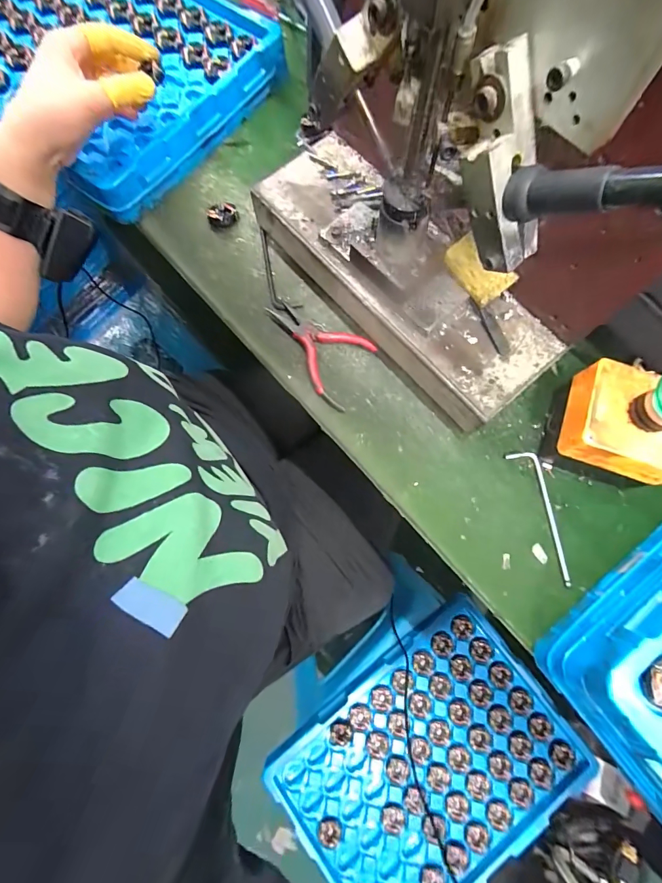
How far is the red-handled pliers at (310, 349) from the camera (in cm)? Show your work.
Opposite edges: (267, 308), (343, 412)
Actual size parallel to the image plane ≈ 12.0 cm
Size in the image = √((343 − 267)² + (412 − 308)²) = 129 px
Focal length ≈ 380 px
Distance = focal length × actual size ÷ size in the image = 380 × 12.0 ÷ 129 = 35.3 cm
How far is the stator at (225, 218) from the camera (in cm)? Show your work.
Opposite edges: (206, 216), (239, 216)
Actual size parallel to the image plane ≈ 3.4 cm
Size in the image = 239 − 206 = 33 px
Distance = focal length × actual size ÷ size in the image = 380 × 3.4 ÷ 33 = 39.2 cm
